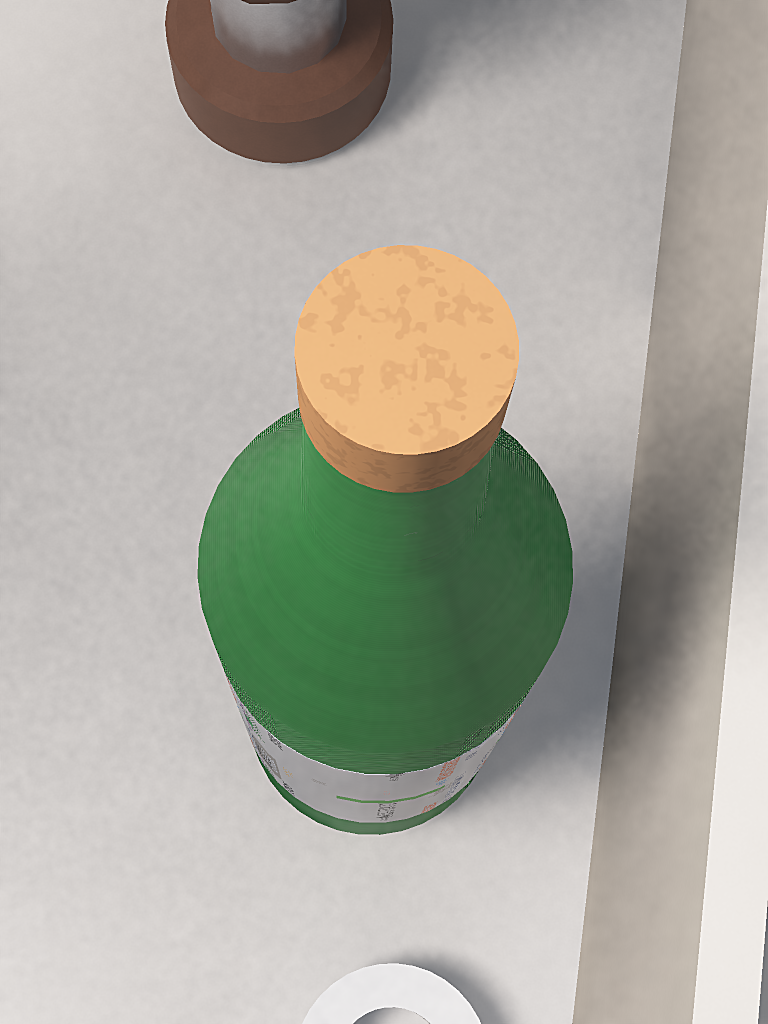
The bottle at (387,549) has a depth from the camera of 254 mm.
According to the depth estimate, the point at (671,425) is 460 mm from the camera.
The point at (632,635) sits 474 mm from the camera.
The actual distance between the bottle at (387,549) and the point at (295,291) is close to 300 mm.
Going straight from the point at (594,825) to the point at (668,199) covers 211 mm.
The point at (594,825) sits 494 mm from the camera.
